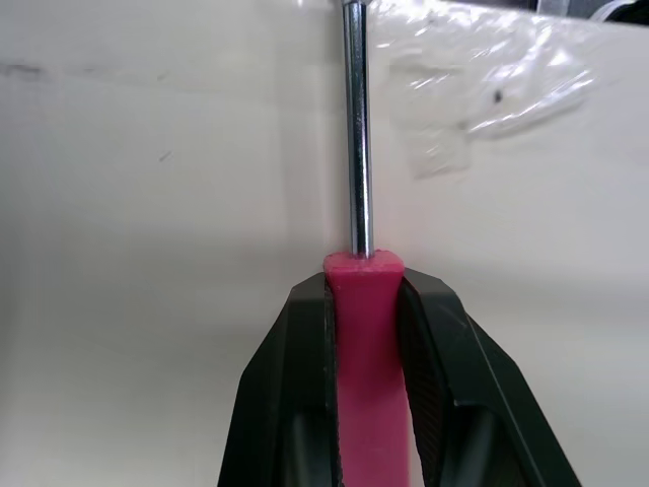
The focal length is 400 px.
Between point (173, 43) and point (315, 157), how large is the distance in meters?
0.044

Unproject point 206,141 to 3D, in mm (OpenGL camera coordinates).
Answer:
(-30, 25, -97)

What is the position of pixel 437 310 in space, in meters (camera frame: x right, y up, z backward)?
(0.020, -0.012, -0.074)

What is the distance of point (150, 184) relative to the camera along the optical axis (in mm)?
99

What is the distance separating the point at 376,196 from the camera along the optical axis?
0.097 metres

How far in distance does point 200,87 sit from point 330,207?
43 millimetres

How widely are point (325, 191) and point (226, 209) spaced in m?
0.025

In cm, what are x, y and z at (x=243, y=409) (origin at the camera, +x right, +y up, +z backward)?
(-1.3, -2.6, -6.2)

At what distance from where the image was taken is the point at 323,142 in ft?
0.313

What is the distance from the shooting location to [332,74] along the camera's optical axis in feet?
0.306

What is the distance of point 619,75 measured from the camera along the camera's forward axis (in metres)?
0.094

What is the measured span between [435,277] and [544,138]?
0.044m

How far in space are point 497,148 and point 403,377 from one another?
0.059m

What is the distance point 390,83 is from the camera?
9.3 cm

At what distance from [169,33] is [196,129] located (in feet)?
0.075

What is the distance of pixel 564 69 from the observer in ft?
0.308

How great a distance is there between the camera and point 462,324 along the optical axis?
0.070 m

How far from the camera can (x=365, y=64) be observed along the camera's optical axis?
3.64 inches
